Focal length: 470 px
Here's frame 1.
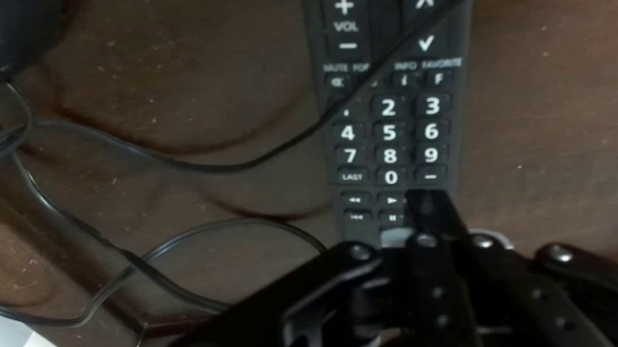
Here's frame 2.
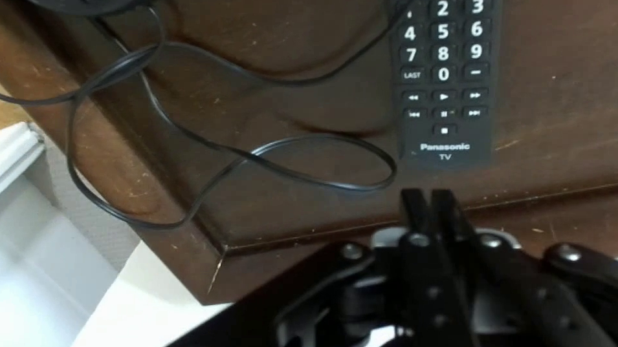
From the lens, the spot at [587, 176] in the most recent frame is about 27.0 cm away.
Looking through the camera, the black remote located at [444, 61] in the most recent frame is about 21.8 cm away.
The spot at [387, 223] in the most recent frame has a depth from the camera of 33.1 cm.
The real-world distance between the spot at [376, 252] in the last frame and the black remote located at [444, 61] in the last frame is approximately 13.0 cm.
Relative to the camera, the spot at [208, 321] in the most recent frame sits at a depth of 9.7 cm.
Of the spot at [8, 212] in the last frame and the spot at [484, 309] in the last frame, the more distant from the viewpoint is the spot at [8, 212] in the last frame.
